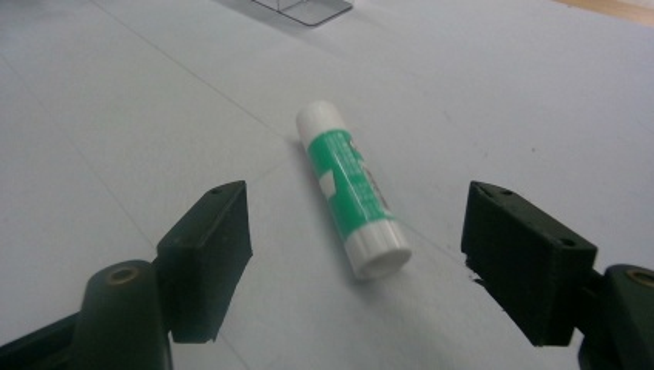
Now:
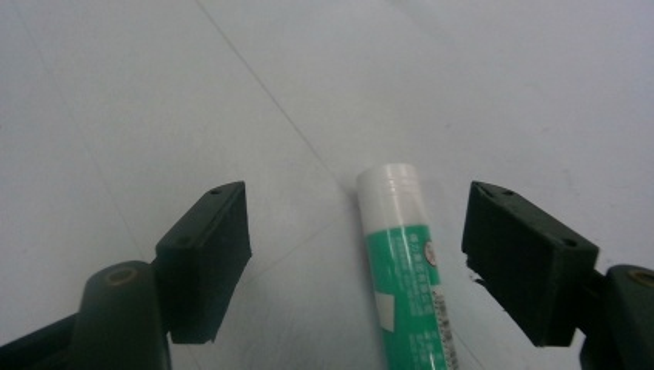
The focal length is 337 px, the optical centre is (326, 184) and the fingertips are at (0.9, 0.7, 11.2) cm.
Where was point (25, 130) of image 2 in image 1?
[16, 142]
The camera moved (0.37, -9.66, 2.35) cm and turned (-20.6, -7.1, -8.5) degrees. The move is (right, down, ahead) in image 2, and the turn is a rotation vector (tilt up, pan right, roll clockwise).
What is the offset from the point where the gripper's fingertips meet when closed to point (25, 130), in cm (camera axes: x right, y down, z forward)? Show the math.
Same point in image 1: (16, 142)
Lens distortion: small
Corrected for the turn = (16, 142) rotated by (20.6, 7.1, 8.5) degrees = (69, -27)
Parallax in y = -27 - 130 = -157 px
Pixels from centre = -27 - 184 = -211 px
Depth = (focal length · move down - pixels from centre · move ahead) / parallax = (337 · (-9.66) - (-211) · 2.35) / (-157) = (-3255.42 - (-495.85)) / (-157) = -2759.57 / (-157) = 17.6 cm
Right of the camera ≈ -15.9 cm
Down from the camera ≈ -2.9 cm
From the fingertips = (right, down, depth) - fingertips = (-15.9, -2.9, 17.6) - (0.9, 0.7, 11.2) = (-16.8, -3.6, 6.4) cm
Would closing now pinch that exact spot? no
